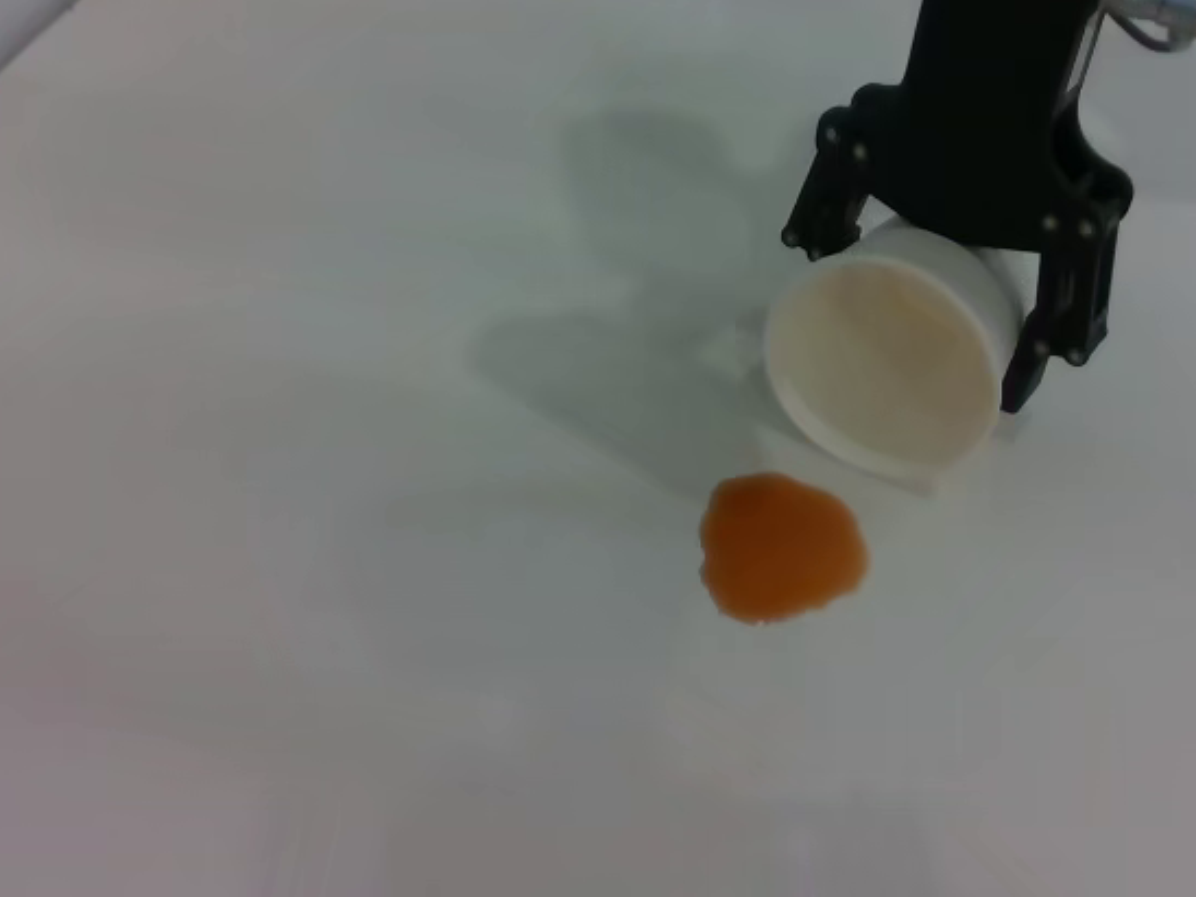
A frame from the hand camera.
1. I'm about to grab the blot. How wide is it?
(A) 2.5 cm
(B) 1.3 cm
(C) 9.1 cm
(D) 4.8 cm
(D)
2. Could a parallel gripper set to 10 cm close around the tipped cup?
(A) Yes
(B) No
(A)
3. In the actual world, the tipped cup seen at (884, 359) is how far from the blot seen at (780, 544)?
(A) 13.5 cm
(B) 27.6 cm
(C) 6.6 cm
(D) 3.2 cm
(C)
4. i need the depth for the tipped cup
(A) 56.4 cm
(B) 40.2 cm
(B)
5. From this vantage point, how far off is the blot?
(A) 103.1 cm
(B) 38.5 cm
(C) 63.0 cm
(B)
